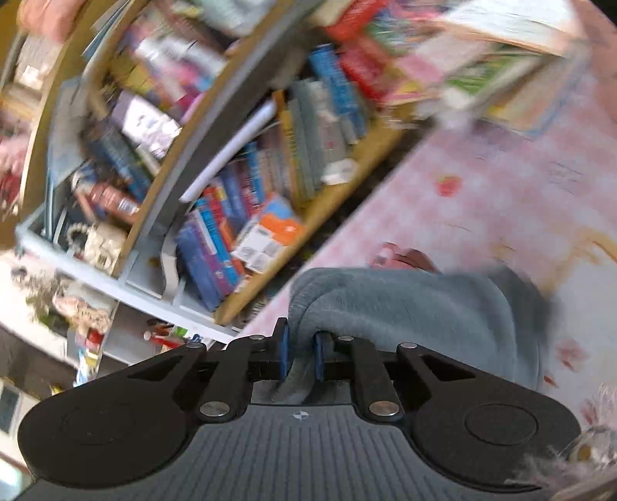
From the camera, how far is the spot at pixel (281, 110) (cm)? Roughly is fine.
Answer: It's about 45 cm away.
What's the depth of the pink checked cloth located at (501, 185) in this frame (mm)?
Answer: Roughly 276 mm.
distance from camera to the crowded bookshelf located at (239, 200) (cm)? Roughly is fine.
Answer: Close to 56 cm.
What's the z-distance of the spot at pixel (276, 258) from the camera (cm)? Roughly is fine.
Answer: It's about 58 cm away.
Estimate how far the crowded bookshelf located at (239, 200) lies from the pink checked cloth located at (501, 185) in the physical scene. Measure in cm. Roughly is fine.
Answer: 46 cm or so.
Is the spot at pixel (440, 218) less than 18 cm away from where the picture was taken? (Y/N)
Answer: N
